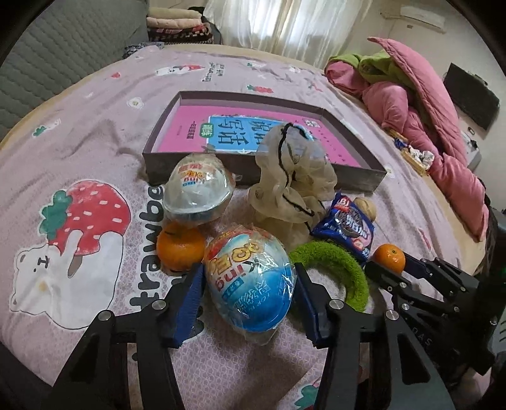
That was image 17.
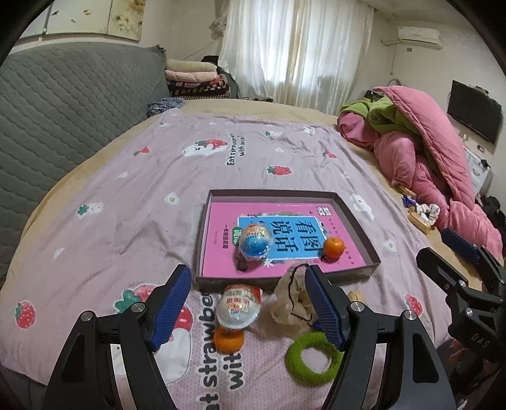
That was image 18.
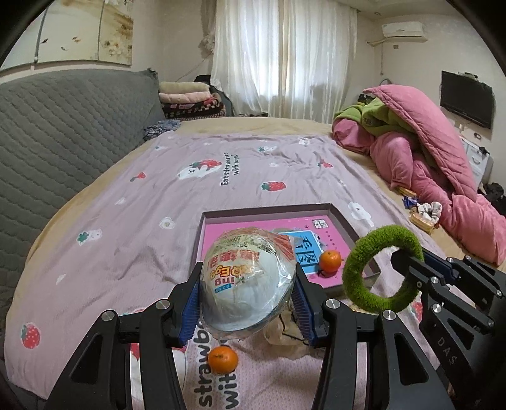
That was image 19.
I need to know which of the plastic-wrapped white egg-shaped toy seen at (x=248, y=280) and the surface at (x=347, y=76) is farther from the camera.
The surface at (x=347, y=76).
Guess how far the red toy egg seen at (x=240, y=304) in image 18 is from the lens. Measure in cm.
20.5 centimetres.
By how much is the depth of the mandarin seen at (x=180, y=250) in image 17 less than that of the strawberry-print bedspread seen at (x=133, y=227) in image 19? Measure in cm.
26.7 centimetres.
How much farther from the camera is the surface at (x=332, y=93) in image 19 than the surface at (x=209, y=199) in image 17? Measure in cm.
226.3 centimetres.
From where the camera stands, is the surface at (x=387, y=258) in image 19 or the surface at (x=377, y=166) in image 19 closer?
The surface at (x=387, y=258) in image 19.
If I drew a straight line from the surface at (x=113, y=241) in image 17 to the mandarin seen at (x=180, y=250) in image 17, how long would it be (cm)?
6.4 centimetres.
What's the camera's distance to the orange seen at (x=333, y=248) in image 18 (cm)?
30.7 centimetres.
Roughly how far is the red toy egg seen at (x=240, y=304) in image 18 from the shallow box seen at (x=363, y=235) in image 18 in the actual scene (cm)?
27.7 centimetres.
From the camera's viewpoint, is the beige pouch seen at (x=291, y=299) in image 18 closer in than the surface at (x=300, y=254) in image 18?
Yes.
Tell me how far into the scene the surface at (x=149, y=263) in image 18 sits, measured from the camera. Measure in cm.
28.9 centimetres.
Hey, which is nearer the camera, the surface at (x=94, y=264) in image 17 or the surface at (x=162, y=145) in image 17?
The surface at (x=94, y=264) in image 17.
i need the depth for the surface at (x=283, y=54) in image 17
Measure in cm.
198.9 centimetres.
